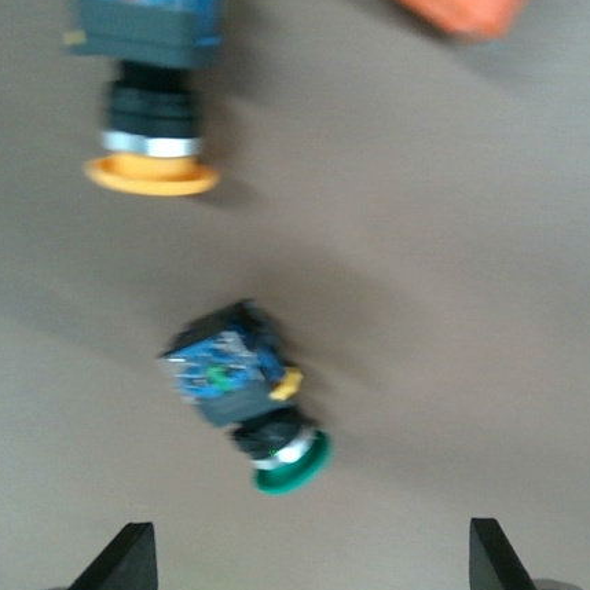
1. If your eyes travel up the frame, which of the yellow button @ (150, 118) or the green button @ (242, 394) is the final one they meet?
the yellow button
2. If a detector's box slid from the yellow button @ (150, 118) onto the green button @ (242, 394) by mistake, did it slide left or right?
right
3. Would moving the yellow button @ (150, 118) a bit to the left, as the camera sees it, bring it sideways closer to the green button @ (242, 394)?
no
